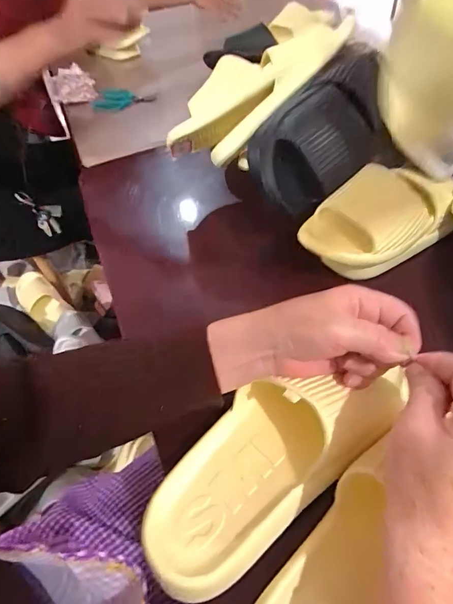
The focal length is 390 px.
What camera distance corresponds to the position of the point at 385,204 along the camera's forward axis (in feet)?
1.41

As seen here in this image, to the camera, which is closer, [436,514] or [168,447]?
[436,514]

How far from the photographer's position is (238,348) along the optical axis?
298mm

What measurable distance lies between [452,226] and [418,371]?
1.014 feet

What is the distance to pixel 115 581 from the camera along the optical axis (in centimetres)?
23.2

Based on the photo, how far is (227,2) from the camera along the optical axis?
106.7 centimetres

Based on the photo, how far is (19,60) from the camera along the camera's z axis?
1.993 feet

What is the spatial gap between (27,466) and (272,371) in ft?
0.71

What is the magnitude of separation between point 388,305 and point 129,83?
1076 millimetres

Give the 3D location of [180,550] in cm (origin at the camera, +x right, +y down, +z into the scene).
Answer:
(-3.1, 17.3, 29.3)

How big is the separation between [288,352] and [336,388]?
2.14 inches

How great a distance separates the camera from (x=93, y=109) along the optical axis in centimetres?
85.3

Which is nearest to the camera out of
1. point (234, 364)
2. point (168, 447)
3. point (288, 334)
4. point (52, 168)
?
point (288, 334)

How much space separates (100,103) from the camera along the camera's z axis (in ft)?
2.79

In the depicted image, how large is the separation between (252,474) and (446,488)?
15.1cm

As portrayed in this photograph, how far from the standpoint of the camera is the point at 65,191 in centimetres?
102.5

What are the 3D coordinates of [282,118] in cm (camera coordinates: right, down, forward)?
(6.7, -21.8, 44.2)

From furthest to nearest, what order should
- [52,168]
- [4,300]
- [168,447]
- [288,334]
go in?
[4,300]
[52,168]
[168,447]
[288,334]

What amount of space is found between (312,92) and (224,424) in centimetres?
39.3

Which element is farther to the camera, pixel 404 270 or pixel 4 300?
pixel 4 300

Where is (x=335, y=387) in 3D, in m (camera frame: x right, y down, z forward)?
(0.085, 0.065, 0.309)

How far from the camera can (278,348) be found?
11.33 inches

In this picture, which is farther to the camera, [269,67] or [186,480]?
[269,67]
